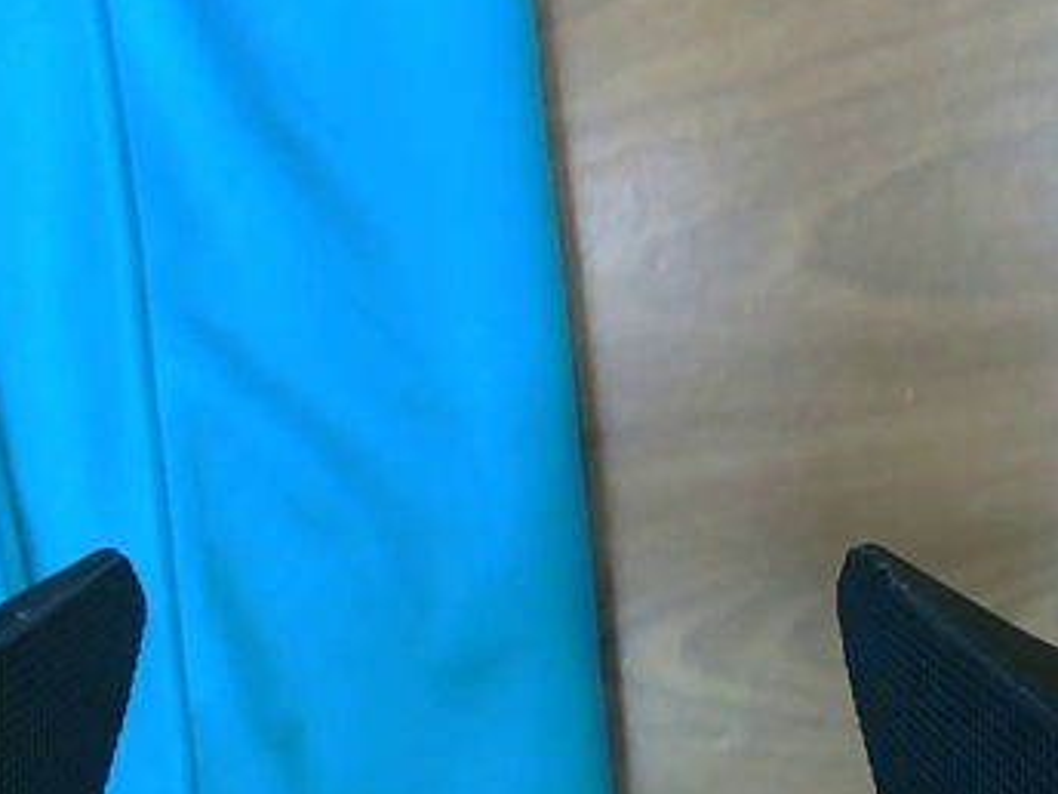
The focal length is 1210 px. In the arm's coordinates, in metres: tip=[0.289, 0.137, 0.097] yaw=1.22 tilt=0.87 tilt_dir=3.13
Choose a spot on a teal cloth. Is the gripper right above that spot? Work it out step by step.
Teal cloth: pixel (81, 29)
Spot straight below the gripper: (661, 495)
Error right in the picture ≈ -0.124 m
Error up in the picture ≈ 0.096 m
Picture right, in the arm's axes = (cos(yaw), sin(yaw)) = (cos(1.22), sin(1.22)) = (0.344, 0.939)
Picture up, in the arm's axes = (-sin(yaw), cos(yaw)) = (-0.939, 0.344)
Move = error right * picture right + error up * picture up = -0.124 * (0.344, 0.939) + 0.096 * (-0.939, 0.344) = (-0.133, -0.083) m
Goal = tip + move = (0.289, 0.137) + (-0.133, -0.083) = (0.156, 0.054) m
Length of the move = sqrt((-0.133)^2 + (-0.083)^2) = 0.157 m
Lined up (within 0.02 m)? 0.157 >= 0.02, so no
